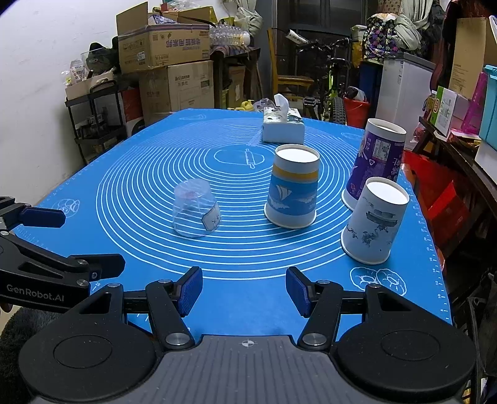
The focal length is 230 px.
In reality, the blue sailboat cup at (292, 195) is 5.7 cm wide.
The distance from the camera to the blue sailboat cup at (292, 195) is 26.0 cm.
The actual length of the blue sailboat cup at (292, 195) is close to 10.3 cm.
